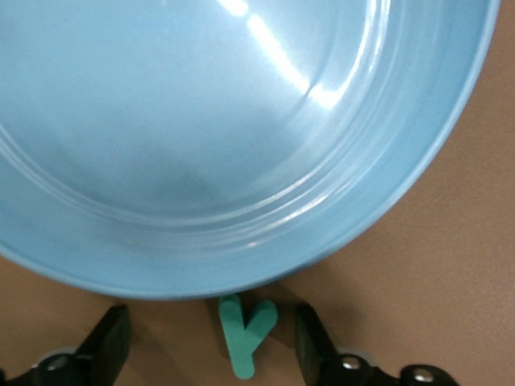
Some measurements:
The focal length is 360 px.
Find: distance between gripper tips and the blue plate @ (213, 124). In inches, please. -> 3.6 in.
